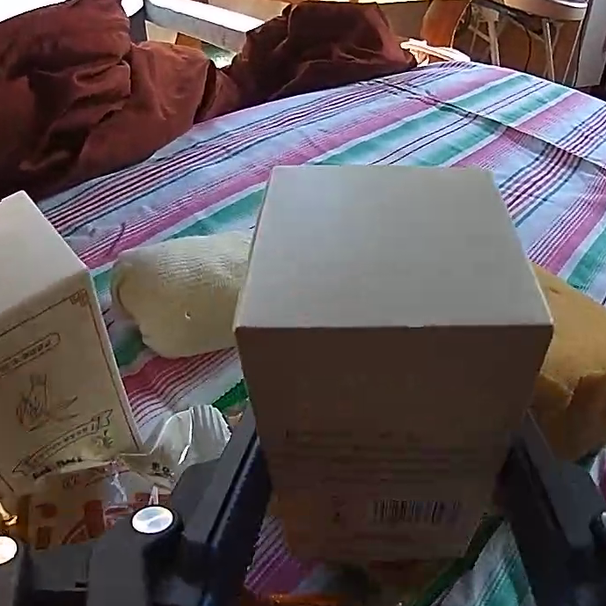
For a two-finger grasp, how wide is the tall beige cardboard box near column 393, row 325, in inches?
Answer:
2.0 inches
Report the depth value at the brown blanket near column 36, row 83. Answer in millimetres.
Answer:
241 millimetres
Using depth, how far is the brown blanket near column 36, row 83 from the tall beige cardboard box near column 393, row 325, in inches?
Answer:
10.8 inches
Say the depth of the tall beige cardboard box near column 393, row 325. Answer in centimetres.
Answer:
8.1 centimetres
